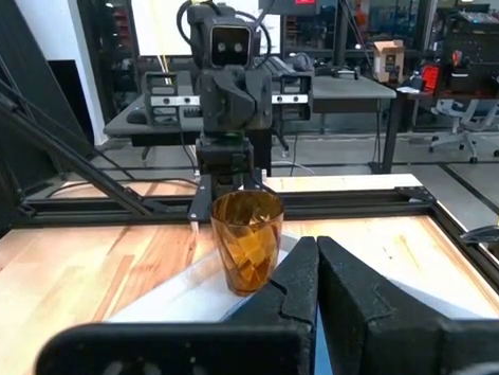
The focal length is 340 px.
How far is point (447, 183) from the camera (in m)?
2.625
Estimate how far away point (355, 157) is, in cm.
310.0
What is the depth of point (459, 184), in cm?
260.9
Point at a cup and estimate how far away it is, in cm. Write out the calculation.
Pixel: (248, 211)
Edge pixels: (242, 295), (248, 191)
Size in the image = sqrt((248 - 242)^2 + (295 - 191)^2) = 104 px
True size: about 13.0 cm
Depth = focal length * true size / size in the image = 340 * 13.0 / 104 = 42.5 cm
